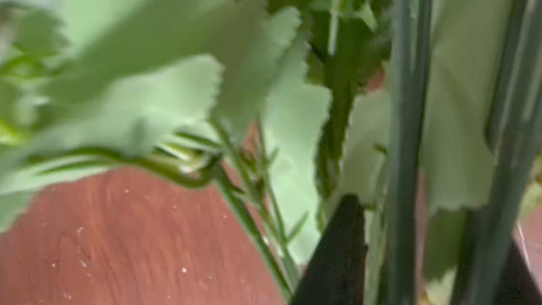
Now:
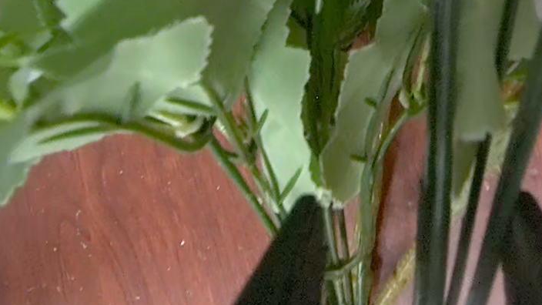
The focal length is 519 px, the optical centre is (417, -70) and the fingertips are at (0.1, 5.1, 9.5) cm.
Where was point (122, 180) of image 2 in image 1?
[127, 200]
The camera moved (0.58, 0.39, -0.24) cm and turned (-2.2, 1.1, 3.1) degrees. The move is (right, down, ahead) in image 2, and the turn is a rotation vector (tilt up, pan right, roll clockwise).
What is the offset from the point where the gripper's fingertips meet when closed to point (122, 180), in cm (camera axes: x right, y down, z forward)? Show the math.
In image 1: (127, 200)
Lens distortion: small, but non-square pixels can throw off triangulation
Estimated depth ≈ 22.8 cm
Right of the camera ≈ -12.9 cm
Down from the camera ≈ 10.3 cm
Offset = (right, down, depth) - fingertips = (-12.9, 10.3, 22.8) - (0.1, 5.1, 9.5) = (-13.0, 5.2, 13.3) cm
Would closing now pinch that exact spot? no
